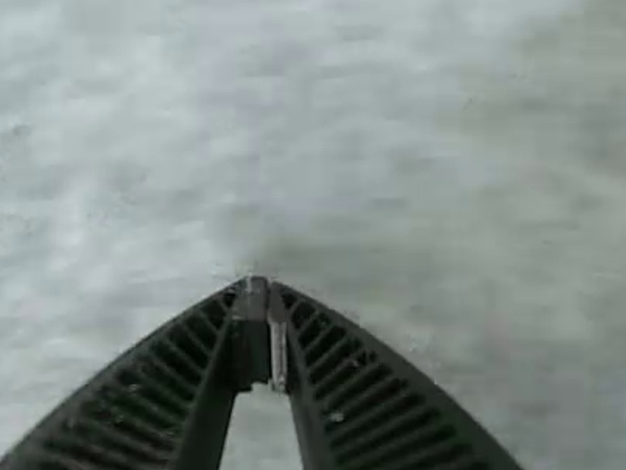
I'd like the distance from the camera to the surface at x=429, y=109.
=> ~125 mm
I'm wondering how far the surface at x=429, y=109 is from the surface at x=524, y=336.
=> ~46 mm
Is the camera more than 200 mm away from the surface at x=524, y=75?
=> No
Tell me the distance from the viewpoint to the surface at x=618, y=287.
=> ~135 mm
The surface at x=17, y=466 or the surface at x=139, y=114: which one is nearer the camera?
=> The surface at x=17, y=466
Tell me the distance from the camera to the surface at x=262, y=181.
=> ~126 mm
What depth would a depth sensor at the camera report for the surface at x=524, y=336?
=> ~136 mm
